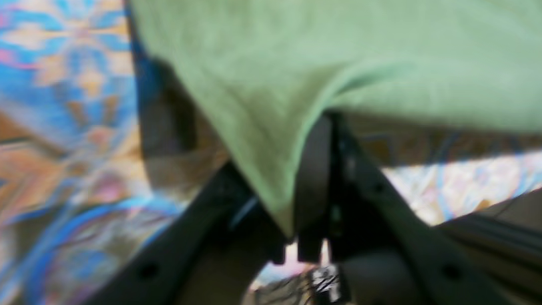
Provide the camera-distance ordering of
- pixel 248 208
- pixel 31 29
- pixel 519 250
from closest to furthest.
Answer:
pixel 248 208 < pixel 31 29 < pixel 519 250

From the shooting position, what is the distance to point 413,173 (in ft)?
0.79

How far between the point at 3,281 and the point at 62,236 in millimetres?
32

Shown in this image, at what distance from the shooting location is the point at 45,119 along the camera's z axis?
0.607 ft

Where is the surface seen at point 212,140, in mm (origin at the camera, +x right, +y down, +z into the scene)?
(-32, -7, 206)

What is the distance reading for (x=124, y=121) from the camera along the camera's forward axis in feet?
0.64

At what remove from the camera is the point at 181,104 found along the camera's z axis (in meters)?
0.20

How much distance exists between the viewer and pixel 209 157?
8.14 inches

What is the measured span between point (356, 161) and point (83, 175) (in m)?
0.15

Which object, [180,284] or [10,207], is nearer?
[180,284]

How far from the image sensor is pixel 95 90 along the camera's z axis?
190 millimetres

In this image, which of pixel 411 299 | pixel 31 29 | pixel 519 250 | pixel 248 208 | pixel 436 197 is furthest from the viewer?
pixel 519 250

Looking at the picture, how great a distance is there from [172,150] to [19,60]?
3.12 inches

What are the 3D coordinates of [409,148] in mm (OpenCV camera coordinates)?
(95, -3, 239)

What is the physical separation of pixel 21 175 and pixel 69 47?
0.214 ft

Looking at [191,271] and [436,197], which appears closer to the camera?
[191,271]

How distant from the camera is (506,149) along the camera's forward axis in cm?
26.3

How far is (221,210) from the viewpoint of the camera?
0.274 ft

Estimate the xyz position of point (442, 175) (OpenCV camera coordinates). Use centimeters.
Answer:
(12.4, 1.7, 24.9)

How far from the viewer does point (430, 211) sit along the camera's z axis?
9.72 inches

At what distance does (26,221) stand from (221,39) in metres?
0.13

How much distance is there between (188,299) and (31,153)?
0.16 metres
